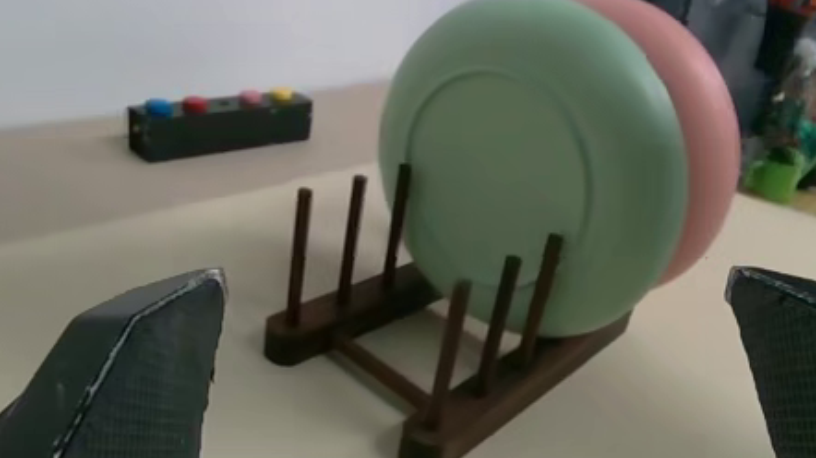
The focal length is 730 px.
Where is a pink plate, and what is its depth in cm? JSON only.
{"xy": [698, 93], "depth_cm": 38.0}
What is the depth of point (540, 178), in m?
0.36
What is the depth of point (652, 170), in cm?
33.3
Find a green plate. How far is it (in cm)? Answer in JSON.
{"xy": [530, 120], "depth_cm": 35.6}
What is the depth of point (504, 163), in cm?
37.3
